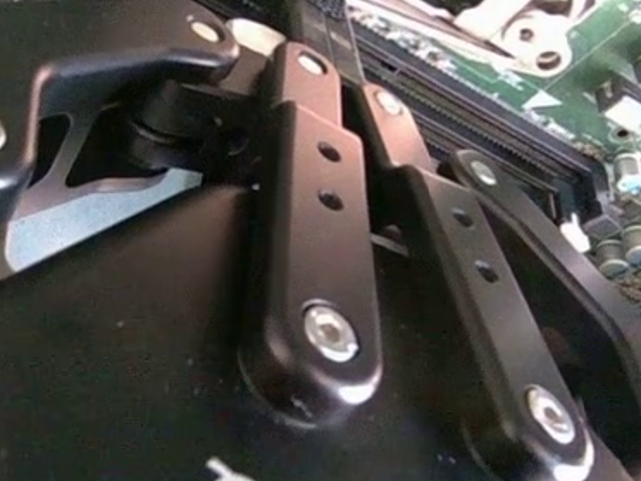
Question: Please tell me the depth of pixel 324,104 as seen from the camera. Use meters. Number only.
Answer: 0.104

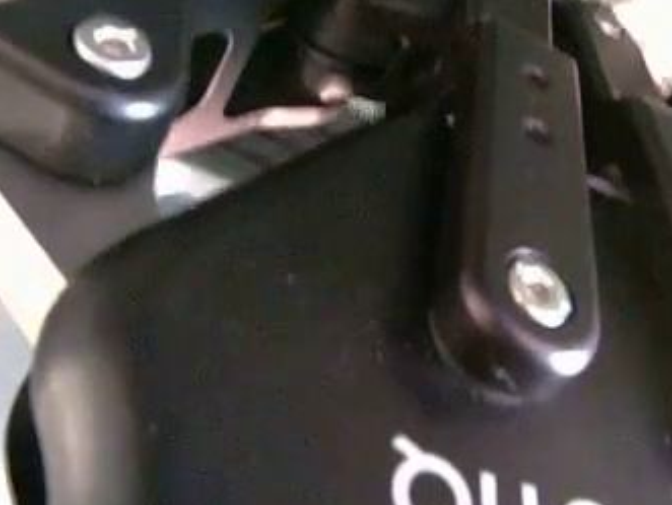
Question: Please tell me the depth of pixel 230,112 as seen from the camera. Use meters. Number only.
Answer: 0.105

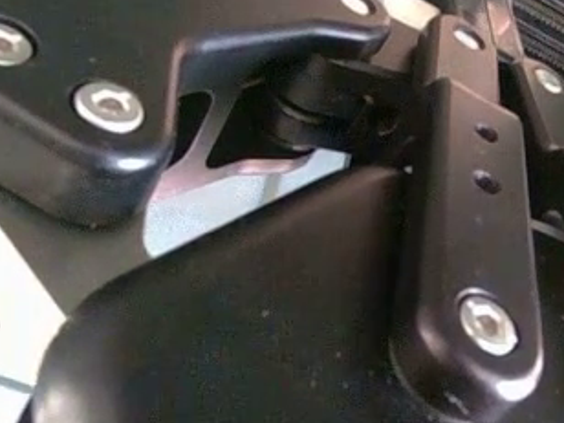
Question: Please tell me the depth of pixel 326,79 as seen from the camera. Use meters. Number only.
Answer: 0.104

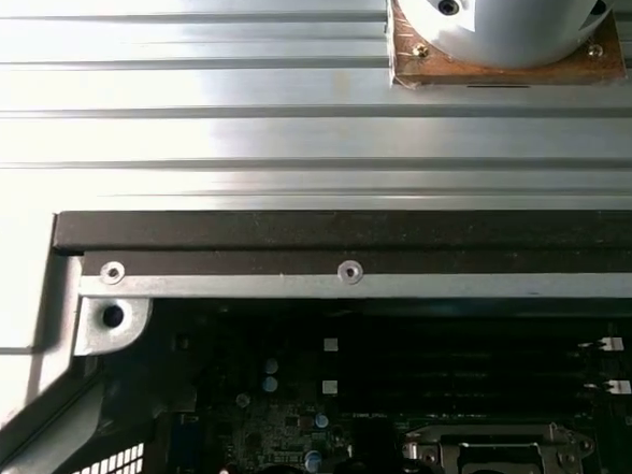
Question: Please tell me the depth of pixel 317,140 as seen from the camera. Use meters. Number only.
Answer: 0.287

